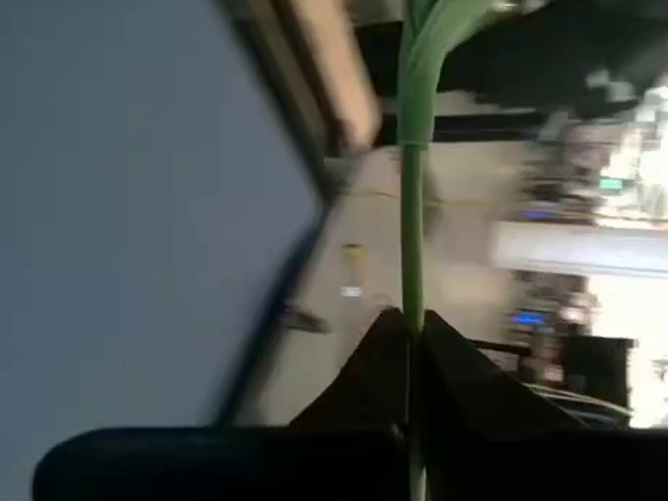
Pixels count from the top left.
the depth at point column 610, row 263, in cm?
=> about 294 centimetres
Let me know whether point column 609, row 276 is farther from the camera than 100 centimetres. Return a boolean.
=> true
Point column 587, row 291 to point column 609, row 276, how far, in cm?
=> about 17 centimetres
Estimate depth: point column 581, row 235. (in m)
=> about 3.01 metres
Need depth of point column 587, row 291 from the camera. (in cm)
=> about 305 centimetres
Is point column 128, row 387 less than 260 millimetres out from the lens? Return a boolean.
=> false
